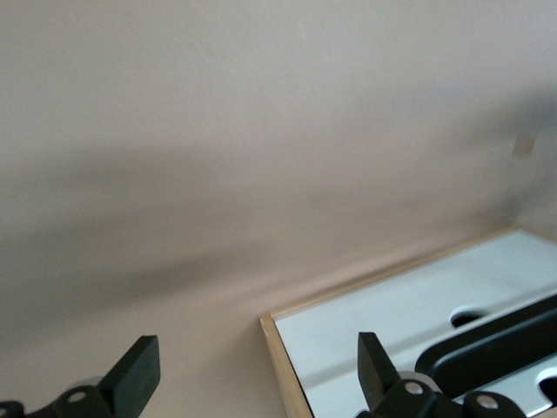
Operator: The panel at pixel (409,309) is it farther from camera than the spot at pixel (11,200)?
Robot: yes
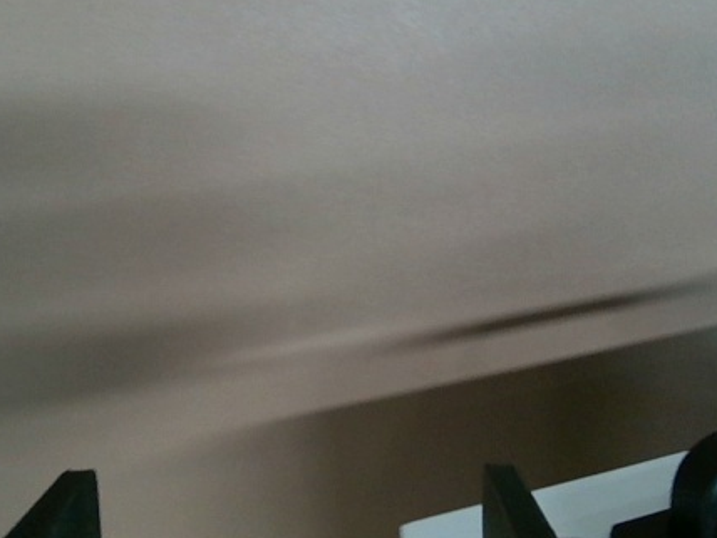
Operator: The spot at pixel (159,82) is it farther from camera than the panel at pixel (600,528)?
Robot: yes
